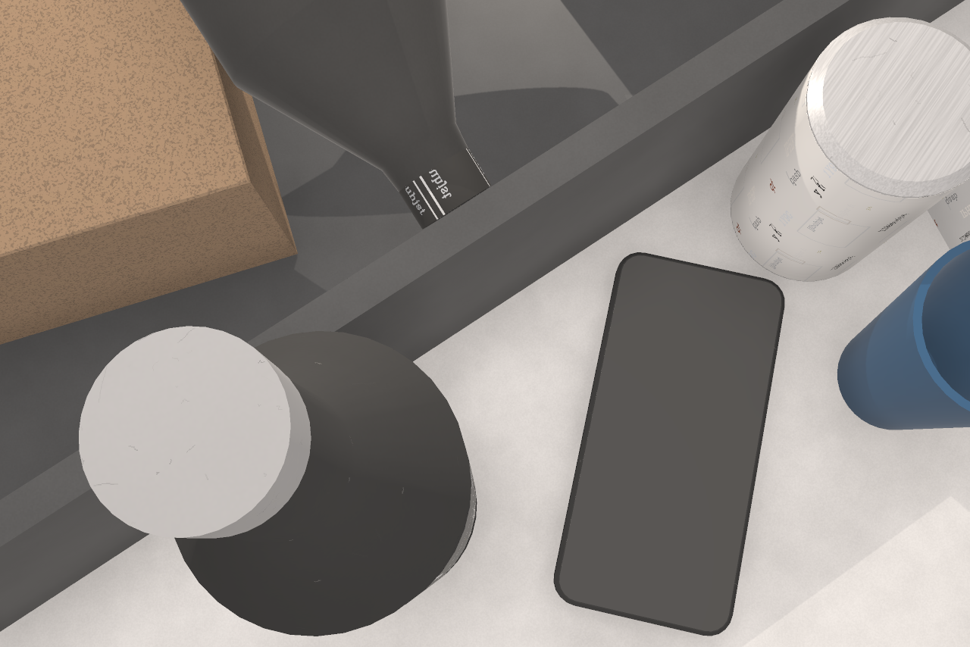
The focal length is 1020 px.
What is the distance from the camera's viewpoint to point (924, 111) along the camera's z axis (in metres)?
0.346

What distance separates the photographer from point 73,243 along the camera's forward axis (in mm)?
371

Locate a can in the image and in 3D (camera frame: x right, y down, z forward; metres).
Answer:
(857,149), at (0.125, -0.058, 0.343)

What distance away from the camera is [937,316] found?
1.388ft

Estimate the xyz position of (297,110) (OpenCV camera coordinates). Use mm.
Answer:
(-65, -74, 355)

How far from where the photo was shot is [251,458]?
0.144m

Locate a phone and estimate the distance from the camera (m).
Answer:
(671, 445), 0.436 m

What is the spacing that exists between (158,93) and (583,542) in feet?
0.799

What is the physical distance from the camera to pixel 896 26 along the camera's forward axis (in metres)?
0.352

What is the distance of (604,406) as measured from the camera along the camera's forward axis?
440mm

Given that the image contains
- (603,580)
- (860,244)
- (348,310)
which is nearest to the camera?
(348,310)

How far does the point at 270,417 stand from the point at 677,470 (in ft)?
1.028

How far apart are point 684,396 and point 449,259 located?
0.150 metres

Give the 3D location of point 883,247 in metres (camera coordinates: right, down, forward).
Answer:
(0.180, -0.034, 0.463)

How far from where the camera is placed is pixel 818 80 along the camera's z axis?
1.147 ft

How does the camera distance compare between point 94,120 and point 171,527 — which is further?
point 94,120

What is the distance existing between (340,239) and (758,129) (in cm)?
19.5

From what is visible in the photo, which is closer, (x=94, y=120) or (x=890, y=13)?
(x=94, y=120)

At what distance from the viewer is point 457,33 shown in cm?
48.2
